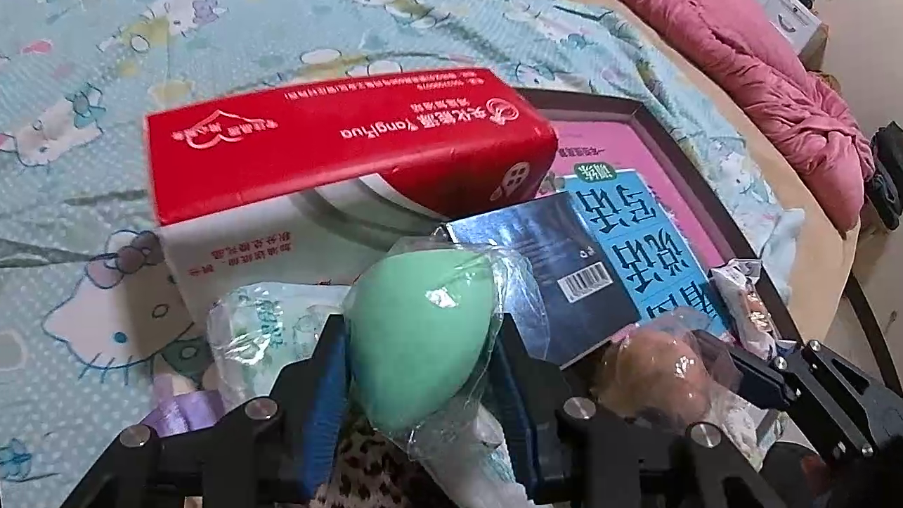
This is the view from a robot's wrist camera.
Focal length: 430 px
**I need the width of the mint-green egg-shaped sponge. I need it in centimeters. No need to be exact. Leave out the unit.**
4

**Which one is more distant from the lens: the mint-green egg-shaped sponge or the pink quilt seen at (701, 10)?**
pink quilt

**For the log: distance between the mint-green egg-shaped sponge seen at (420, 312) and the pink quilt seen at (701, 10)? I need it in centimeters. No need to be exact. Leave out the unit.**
98

